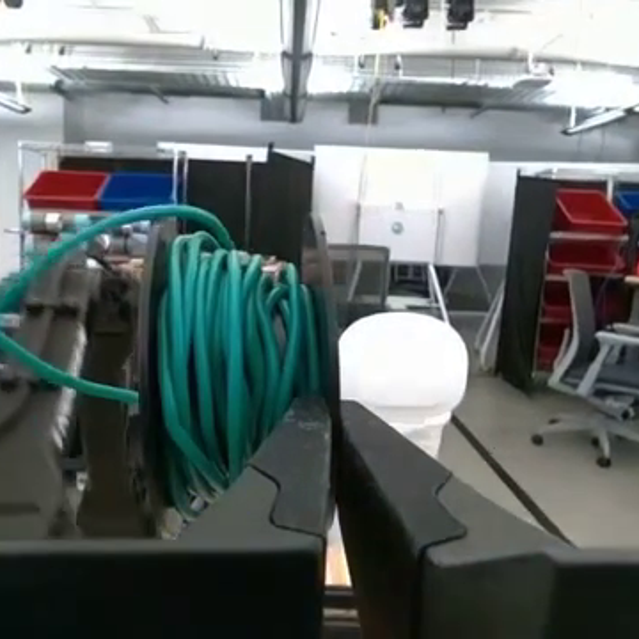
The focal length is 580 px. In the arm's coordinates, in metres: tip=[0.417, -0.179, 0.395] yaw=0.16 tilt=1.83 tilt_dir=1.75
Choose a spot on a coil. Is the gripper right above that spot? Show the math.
Coil: pixel (222, 355)
Going straight down, the gripper lands at: (333, 421)
Gap right in the picture ≈ -0.022 m
Gap up in the picture ≈ 0.008 m
Picture right, in the arm's axes = (cos(yaw), sin(yaw)) = (cos(0.16), sin(0.16)) = (0.987, 0.159)
Picture up, in the arm's axes = (-sin(yaw), cos(yaw)) = (-0.159, 0.987)
Move = gap right · picture right + gap up · picture up = -0.022 · (0.987, 0.159) + 0.008 · (-0.159, 0.987) = (-0.023, 0.004) m
New position = tip + move = (0.417, -0.179) + (-0.023, 0.004) = (0.394, -0.175) m
Distance to move = √((-0.023)² + 0.004²) = 0.023 m
Lined up (within 0.02 m)? 0.023 ≥ 0.02, so no
